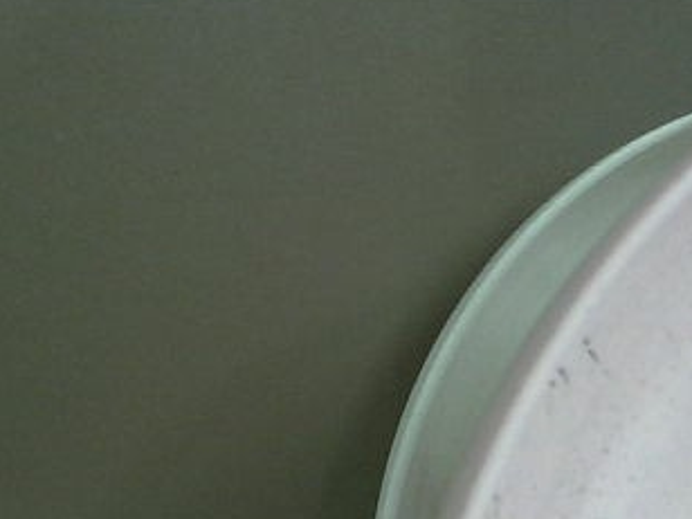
Could you estimate how far the surface at <578, 64> is from the camera, in centimeters? A rough figure will do. Tell me briefly.
Close to 26 centimetres.
Depth comparison between the surface at <376, 497> and the surface at <73, 99>: which is farther? Tell me briefly.
That's the surface at <376, 497>.
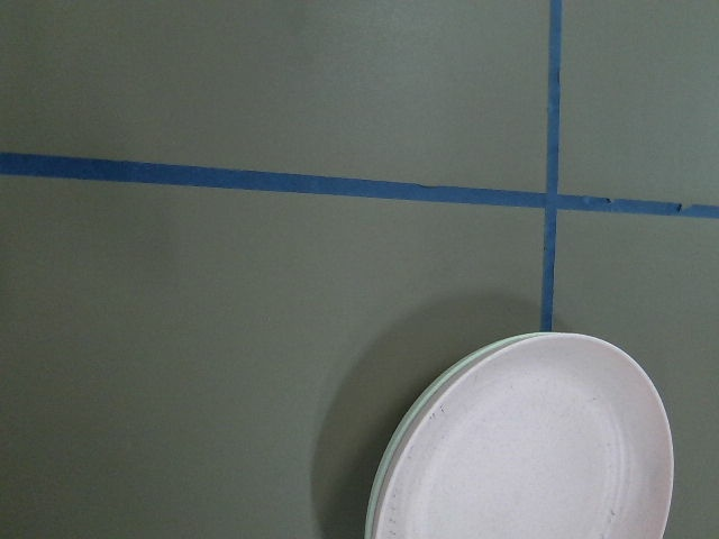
Could you estimate how far the surface at <252, 208> is from the camera, in centimeters? A rough figure will do. Tell me briefly.
Close to 28 centimetres.
Depth comparison between the surface at <529, 128> and the surface at <133, 255>: which is farther? Tell me briefly.
That's the surface at <529, 128>.
